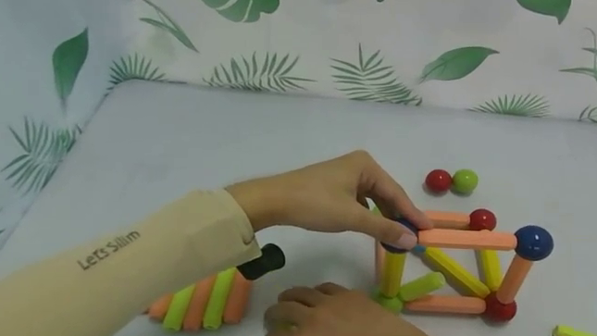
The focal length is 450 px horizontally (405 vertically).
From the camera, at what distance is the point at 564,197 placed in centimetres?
57.2

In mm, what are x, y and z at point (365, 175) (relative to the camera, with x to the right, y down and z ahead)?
(53, 7, 356)

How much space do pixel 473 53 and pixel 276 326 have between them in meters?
0.46

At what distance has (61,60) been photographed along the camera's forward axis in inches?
23.37

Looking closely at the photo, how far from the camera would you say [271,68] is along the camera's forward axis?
667 millimetres

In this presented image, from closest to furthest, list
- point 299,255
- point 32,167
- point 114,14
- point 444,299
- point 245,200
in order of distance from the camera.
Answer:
point 245,200
point 444,299
point 299,255
point 32,167
point 114,14

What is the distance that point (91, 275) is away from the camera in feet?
0.95

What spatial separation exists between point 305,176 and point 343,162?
1.30 inches

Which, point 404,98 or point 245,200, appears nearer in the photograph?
point 245,200

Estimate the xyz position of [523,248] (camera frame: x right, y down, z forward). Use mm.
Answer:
(194, 78, 360)

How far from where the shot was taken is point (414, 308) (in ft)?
1.47

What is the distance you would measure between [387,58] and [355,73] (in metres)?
0.05

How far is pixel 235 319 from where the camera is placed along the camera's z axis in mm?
465

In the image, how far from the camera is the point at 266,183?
344 millimetres

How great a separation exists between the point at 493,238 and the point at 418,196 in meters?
0.22

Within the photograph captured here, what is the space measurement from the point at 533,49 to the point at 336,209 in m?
0.41

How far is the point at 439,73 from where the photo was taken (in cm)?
62.7

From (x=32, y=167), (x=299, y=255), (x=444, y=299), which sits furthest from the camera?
(x=32, y=167)

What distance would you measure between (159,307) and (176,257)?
0.618 ft

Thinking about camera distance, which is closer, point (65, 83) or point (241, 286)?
point (241, 286)

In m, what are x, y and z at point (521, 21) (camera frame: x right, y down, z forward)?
(0.275, -0.203, 0.522)

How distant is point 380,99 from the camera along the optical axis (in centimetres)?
70.1

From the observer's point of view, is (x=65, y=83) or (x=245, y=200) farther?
(x=65, y=83)
